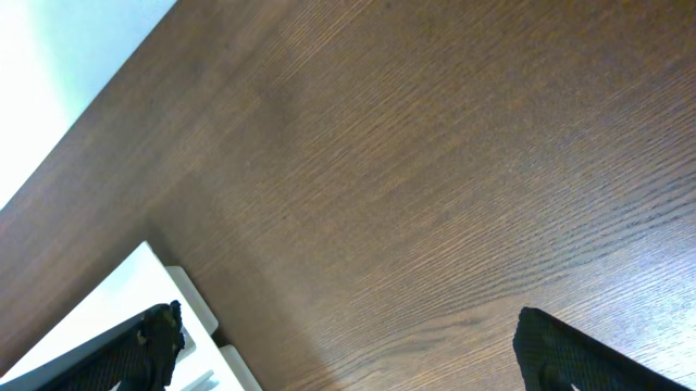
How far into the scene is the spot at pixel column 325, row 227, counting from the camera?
That's 0.331 m.
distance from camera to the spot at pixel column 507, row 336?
Somewhere near 0.288 m.
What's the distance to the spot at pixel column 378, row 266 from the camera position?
Close to 0.317 m.
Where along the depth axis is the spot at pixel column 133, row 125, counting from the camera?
Approximately 0.395 m.
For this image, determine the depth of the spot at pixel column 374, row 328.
Roughly 0.324 m.
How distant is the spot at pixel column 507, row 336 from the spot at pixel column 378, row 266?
It's about 0.119 m.
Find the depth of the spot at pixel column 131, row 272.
It's about 0.344 m away.
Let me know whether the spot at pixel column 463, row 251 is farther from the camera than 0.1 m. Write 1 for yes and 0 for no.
1
